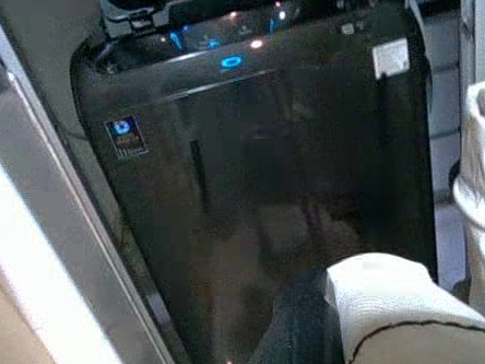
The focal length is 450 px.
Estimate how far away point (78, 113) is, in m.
0.62
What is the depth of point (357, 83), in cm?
66.4
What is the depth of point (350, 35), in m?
0.64
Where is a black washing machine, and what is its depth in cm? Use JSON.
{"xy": [252, 117], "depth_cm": 64.9}
